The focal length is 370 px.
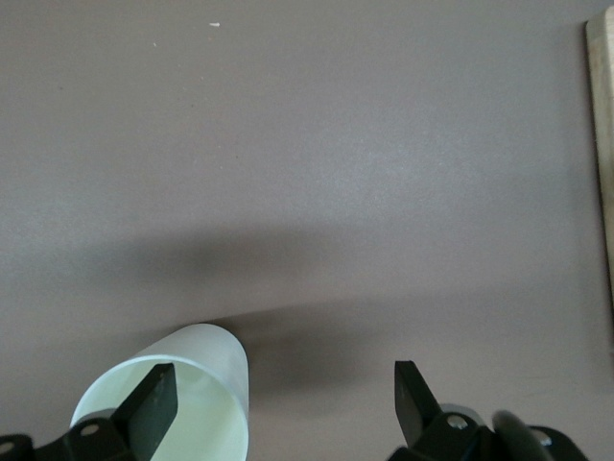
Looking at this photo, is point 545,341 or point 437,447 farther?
point 545,341

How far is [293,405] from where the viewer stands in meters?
0.238

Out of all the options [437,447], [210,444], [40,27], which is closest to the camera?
[437,447]

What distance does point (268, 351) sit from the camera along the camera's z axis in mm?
236

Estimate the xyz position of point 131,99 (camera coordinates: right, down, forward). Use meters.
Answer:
(-0.110, -0.082, 0.228)

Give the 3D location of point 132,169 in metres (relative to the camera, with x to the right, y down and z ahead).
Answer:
(-0.110, -0.039, 0.230)

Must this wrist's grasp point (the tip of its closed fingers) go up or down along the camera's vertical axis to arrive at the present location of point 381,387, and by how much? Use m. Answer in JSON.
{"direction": "down", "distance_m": 0.040}

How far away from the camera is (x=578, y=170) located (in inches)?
9.06

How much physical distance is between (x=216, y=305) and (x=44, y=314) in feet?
0.362

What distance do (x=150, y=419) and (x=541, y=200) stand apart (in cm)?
24.1

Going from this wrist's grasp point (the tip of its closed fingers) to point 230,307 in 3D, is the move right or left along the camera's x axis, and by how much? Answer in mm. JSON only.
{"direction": "left", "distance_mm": 39}

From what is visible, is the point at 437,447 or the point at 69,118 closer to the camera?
the point at 437,447

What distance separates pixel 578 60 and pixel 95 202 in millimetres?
313

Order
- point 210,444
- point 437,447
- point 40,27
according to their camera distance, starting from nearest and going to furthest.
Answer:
1. point 437,447
2. point 210,444
3. point 40,27

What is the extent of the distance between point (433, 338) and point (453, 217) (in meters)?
0.078

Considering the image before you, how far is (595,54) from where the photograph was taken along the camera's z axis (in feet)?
0.722

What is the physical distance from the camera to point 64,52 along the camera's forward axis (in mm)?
226

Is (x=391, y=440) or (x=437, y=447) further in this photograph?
(x=391, y=440)

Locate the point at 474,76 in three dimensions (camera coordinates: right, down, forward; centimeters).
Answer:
(10.2, -9.6, 22.7)

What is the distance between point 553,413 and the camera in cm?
23.8

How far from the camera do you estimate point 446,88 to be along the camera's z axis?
0.228 metres

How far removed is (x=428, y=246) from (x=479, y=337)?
0.222 ft

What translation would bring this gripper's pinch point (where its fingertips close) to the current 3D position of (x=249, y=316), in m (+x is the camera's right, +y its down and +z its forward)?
(-0.027, -0.006, 0.071)

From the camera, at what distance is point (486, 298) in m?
0.234

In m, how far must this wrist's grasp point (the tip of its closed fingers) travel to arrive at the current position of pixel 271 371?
0.080

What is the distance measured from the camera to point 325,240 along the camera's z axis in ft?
0.763

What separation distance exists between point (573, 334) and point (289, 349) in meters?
0.182
